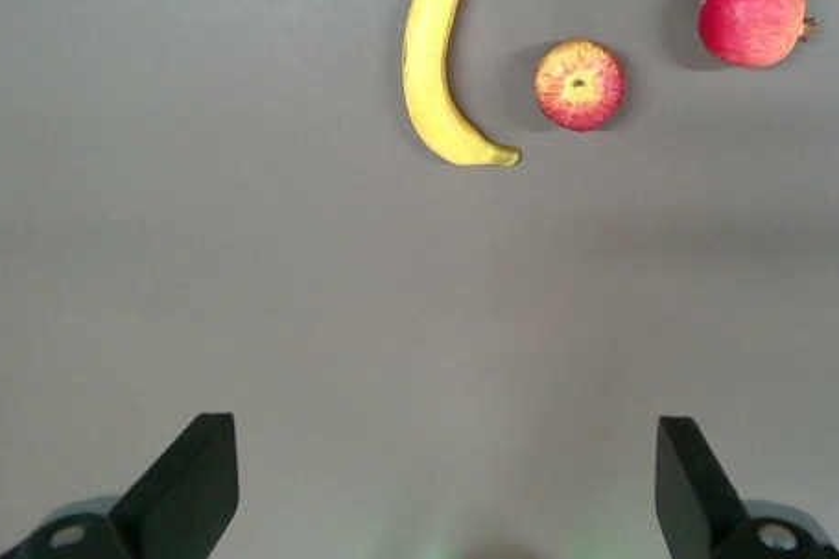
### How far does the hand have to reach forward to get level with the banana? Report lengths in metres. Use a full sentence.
The axial distance from the jaws to the banana is 0.445m.

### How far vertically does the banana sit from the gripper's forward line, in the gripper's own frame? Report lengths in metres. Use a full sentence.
In the wrist camera image, the vertical offset of the banana from the gripper's pointing line is 0.060m up.

